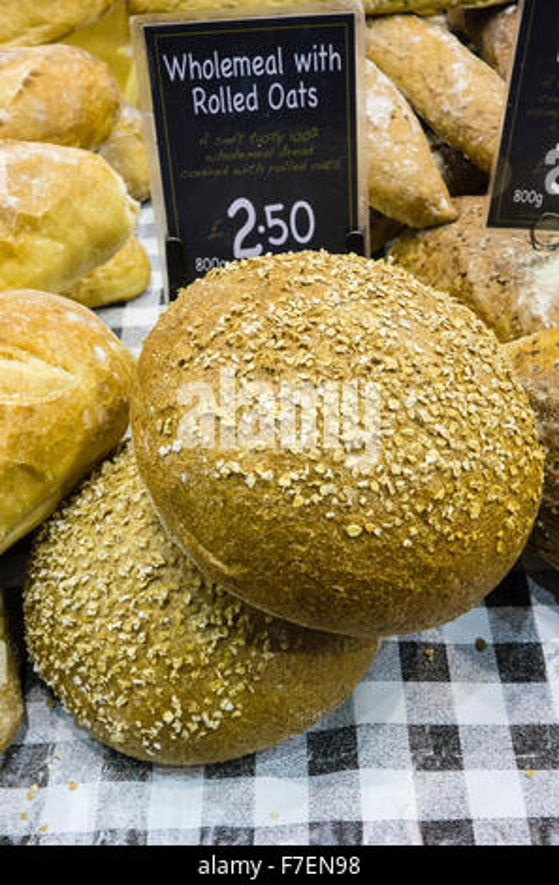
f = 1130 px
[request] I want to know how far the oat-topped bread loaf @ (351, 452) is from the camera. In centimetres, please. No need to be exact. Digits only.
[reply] 60
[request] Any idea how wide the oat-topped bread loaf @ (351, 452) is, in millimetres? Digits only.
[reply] 230
